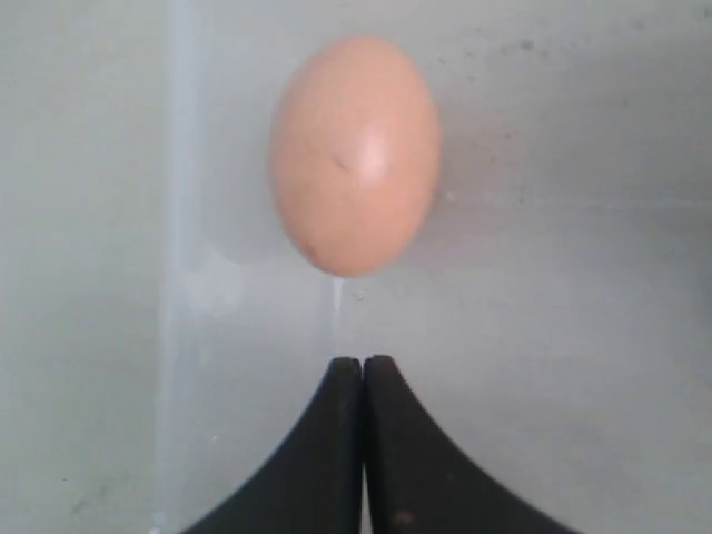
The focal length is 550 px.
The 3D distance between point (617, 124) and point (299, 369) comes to 12.1 centimeters.
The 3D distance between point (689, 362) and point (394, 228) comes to 7.0 centimeters.
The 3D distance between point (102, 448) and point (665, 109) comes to 26.5 centimeters.
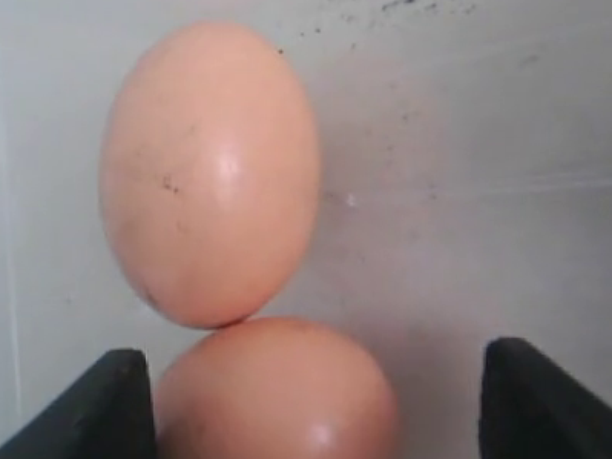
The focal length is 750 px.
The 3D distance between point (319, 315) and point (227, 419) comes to 5.1 centimeters.
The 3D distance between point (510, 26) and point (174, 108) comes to 6.0 centimeters.
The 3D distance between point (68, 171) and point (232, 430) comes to 14.1 centimeters.
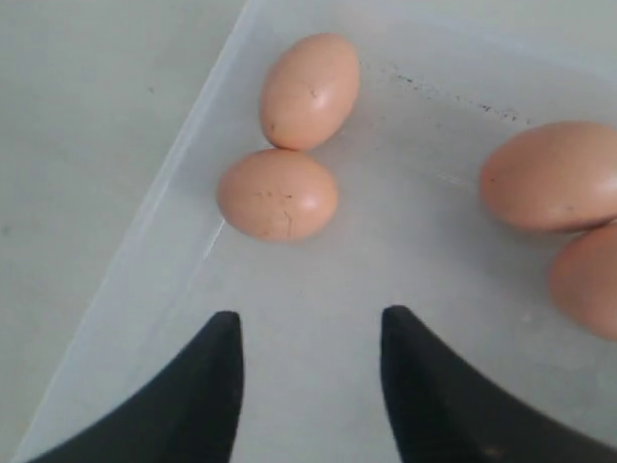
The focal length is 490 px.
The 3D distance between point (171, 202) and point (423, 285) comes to 14.6 centimeters.
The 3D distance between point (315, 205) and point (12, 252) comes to 21.8 centimeters.
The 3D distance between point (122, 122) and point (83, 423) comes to 25.9 centimeters.
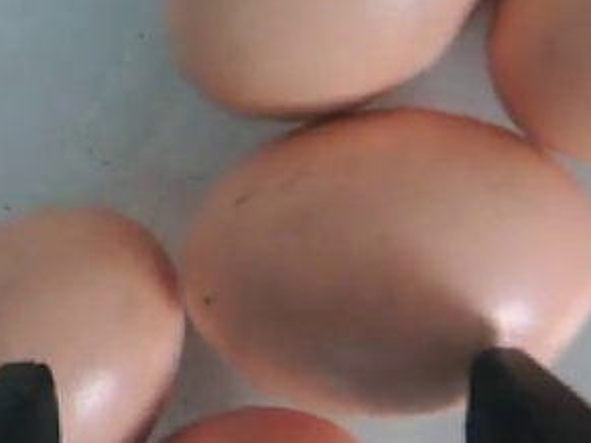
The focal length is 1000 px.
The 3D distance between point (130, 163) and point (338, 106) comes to 5.5 centimeters.
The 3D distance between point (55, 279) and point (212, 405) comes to 5.1 centimeters.
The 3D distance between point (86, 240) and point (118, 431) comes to 2.9 centimeters.
